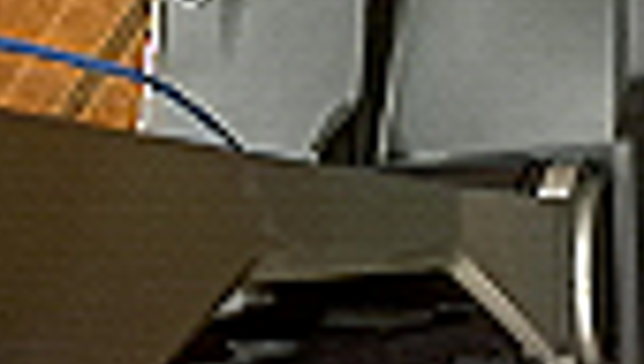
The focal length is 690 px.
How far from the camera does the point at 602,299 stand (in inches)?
12.66

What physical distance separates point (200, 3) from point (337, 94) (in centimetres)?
17.0

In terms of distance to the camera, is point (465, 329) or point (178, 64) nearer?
point (465, 329)

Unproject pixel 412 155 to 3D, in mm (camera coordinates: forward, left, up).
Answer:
(494, -66, 19)

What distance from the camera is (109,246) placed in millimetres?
133

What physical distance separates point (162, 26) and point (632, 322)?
1.522ft

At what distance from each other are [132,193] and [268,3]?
0.451 m

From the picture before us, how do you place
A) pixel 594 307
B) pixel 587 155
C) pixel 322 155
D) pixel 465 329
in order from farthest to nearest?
pixel 322 155 → pixel 587 155 → pixel 594 307 → pixel 465 329

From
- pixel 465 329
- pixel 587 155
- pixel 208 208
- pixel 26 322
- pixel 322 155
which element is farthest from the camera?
pixel 322 155

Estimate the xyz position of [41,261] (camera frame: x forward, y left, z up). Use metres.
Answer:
(0.124, 0.045, -0.013)

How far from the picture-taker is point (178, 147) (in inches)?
5.79

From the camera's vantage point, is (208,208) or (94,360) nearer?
(94,360)

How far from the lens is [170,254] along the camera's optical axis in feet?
0.472

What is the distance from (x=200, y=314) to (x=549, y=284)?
0.192 metres

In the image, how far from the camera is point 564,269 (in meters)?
0.304

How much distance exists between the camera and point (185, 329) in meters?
0.147

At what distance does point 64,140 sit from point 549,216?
22.4 cm

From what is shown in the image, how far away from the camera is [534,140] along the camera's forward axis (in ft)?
1.446

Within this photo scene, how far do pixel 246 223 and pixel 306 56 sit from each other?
38.6 centimetres

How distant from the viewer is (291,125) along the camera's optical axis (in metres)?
0.528

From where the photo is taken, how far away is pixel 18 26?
4.028 ft

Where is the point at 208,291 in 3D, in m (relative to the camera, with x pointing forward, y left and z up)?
(0.151, 0.023, -0.023)

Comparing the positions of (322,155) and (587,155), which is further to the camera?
(322,155)
